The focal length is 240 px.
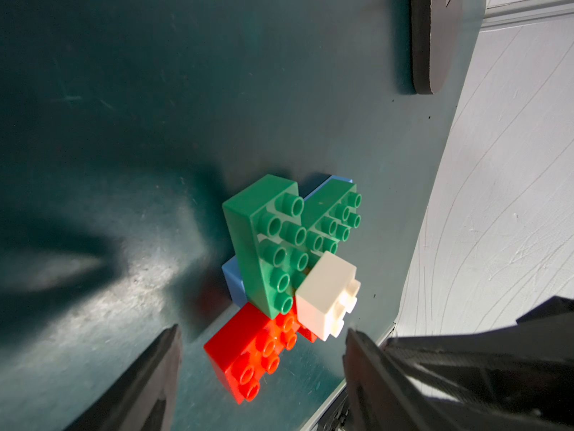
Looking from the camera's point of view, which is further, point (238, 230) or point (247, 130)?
point (247, 130)

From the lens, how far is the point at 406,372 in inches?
5.06

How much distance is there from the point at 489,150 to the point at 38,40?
748 millimetres

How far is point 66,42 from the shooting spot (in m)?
0.07

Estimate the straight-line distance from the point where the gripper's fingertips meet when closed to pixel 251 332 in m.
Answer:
0.03

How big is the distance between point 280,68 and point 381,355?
136 mm

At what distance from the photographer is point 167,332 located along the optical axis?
9.1cm

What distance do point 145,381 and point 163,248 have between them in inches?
2.07

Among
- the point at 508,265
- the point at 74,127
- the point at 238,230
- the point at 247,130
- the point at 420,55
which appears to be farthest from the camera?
the point at 508,265

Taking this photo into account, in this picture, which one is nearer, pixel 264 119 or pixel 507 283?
pixel 264 119

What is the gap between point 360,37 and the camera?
0.19 meters

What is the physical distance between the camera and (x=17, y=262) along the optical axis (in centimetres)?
7.0

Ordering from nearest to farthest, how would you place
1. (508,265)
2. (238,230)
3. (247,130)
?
(238,230), (247,130), (508,265)

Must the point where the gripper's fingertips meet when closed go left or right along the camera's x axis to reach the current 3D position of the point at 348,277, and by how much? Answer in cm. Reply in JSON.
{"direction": "right", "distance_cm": 4.1}

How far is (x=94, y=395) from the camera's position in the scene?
0.331 ft

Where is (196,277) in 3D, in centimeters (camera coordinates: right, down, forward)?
(-5.0, 3.1, 12.8)

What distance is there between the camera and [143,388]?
2.69 inches

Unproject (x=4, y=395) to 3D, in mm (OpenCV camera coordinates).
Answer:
(-99, 59, 76)

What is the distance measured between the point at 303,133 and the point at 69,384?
0.17 metres

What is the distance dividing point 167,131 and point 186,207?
0.03 metres

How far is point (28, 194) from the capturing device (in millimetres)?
68

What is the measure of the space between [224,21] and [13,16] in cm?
7.2

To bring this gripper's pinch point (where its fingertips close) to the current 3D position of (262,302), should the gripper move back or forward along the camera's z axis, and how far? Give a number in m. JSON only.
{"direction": "forward", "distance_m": 0.025}

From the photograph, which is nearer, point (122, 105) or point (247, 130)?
point (122, 105)

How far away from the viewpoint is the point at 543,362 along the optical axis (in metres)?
0.11

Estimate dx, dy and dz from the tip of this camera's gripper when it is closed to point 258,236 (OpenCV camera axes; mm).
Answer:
(-4, -40, 6)

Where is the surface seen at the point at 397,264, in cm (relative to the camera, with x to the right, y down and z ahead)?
(21.8, 9.2, 50.8)
